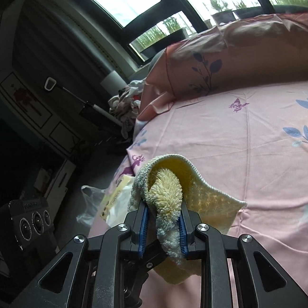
Q: how far apart point (266, 192) and the towel at (165, 196)
A: About 0.184 m.
Q: For this image, determine the depth of point (132, 110).
A: About 0.634 m.
Q: Estimate the distance between the camera and the plastic bag at (90, 203).
A: About 0.810 m.
Q: Does the camera see the towel at (165, 196) from a shorter distance than point (257, 131)? Write 1 for yes and 0 for no.
A: 1
Q: What distance is point (98, 97) from the camera at?
A: About 1.367 m.
Q: Along the viewing direction, how far away is point (266, 192)?
A: About 0.169 m.
